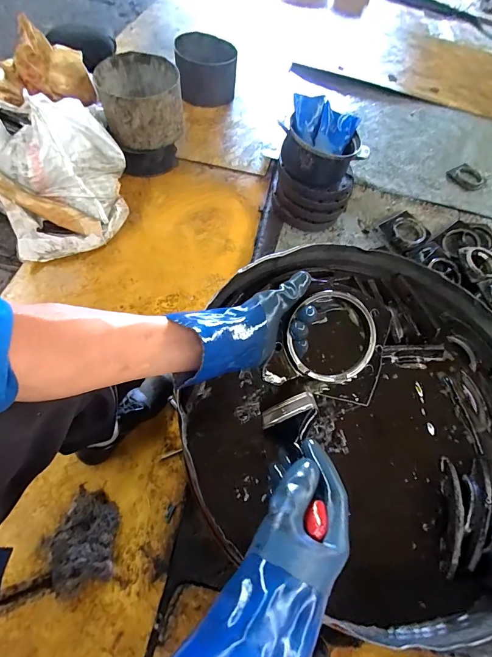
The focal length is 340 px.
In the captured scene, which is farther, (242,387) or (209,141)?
(209,141)

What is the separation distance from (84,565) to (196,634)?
55.1cm

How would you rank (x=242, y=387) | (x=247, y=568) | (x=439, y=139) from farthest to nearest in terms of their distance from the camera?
(x=439, y=139) → (x=242, y=387) → (x=247, y=568)

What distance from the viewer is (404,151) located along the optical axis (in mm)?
1531

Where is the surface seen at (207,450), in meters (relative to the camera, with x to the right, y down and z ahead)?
(-0.058, 0.184, 0.519)

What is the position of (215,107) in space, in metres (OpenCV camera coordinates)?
(-0.140, -1.008, 1.565)

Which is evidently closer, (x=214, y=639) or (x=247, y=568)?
(x=214, y=639)

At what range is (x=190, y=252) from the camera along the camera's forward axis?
1191mm

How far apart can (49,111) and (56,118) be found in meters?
0.05

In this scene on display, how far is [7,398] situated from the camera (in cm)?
31.5

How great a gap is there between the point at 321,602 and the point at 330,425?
287mm

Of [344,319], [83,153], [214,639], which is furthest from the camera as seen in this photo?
[83,153]

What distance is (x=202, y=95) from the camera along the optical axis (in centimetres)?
153.1

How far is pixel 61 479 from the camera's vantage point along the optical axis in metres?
0.78

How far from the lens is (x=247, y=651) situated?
23.6cm

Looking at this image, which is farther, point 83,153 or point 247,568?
point 83,153

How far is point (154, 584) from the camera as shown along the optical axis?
27.73 inches

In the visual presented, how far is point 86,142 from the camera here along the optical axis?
1084mm

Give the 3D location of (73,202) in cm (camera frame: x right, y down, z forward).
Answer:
(-54.0, -39.7, 107.7)

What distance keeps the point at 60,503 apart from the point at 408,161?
1.73m

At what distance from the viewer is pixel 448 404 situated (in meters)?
0.58

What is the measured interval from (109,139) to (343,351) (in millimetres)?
1085

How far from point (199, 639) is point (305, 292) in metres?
0.36
